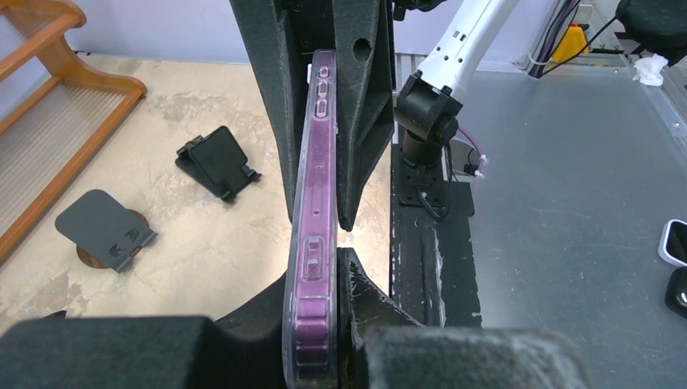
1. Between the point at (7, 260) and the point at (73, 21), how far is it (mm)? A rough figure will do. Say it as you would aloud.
three hundred sixty-seven millimetres
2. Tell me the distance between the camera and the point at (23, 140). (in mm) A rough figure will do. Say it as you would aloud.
five hundred ninety-six millimetres
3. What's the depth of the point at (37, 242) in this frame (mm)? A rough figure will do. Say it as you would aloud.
four hundred eighty-six millimetres
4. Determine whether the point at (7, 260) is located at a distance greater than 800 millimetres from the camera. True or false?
false
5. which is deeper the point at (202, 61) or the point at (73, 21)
the point at (202, 61)
